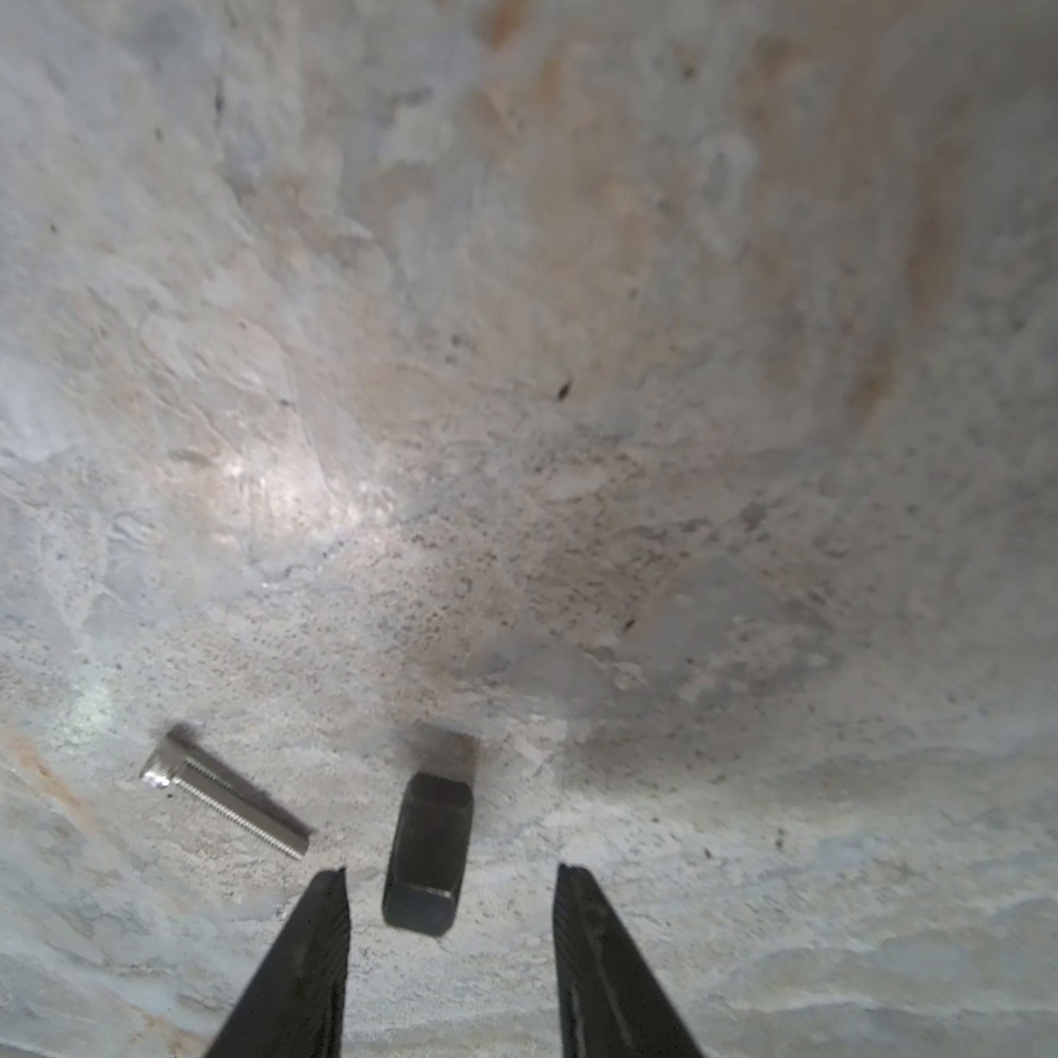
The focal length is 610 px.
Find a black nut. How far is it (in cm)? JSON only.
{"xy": [428, 852], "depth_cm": 9.9}
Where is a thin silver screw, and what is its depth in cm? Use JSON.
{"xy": [229, 807], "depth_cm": 11.6}
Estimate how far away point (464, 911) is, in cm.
12.7
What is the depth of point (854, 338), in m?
0.068
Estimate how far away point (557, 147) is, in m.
0.064
